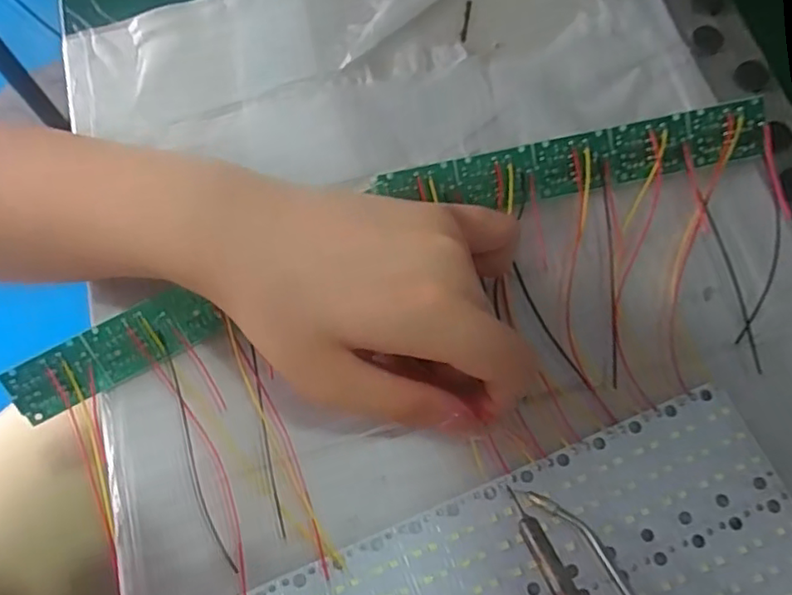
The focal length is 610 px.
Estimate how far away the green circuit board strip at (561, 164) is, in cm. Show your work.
Edges: (369, 191), (763, 110)
Actual size ≈ 18.0 cm
Size in pixels = √((763 − 369)² + (191 − 110)²) = 402 px
Depth = focal length × actual size ÷ size in pixels = 610 × 18.0 ÷ 402 = 27.3 cm
